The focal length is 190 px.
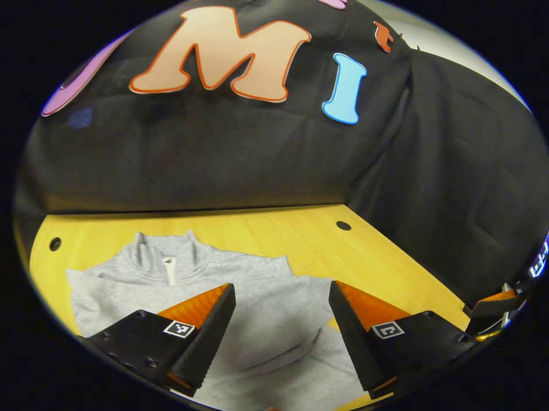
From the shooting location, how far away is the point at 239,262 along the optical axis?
31.0 cm

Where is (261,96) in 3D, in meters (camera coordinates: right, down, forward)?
(-0.033, -0.267, 0.327)

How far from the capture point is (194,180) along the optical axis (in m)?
0.37

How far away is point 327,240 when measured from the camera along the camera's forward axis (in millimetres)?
444

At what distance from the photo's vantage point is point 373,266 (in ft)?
1.23

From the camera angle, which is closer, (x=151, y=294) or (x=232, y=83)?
(x=151, y=294)

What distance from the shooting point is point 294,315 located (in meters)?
0.22

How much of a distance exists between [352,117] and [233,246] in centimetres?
50.8

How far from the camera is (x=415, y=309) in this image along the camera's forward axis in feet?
0.82

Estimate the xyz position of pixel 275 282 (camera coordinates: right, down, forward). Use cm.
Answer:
(0.0, 14.7, 28.1)

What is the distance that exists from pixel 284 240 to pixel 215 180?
22.1 cm

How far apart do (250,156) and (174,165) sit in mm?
169

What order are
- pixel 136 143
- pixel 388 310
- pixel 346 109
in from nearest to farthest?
pixel 388 310
pixel 136 143
pixel 346 109

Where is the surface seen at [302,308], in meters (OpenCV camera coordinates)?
(0.041, 0.180, 0.238)

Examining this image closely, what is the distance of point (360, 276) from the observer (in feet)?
1.11

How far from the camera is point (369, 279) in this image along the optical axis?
1.090 feet

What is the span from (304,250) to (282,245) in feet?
0.16

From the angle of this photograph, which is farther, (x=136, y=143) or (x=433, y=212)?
(x=433, y=212)

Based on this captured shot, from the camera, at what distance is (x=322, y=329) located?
202 millimetres

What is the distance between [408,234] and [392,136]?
473 millimetres

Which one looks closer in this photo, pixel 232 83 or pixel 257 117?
pixel 232 83

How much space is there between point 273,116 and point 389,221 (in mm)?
674

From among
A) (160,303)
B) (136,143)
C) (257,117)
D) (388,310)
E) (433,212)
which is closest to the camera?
(388,310)
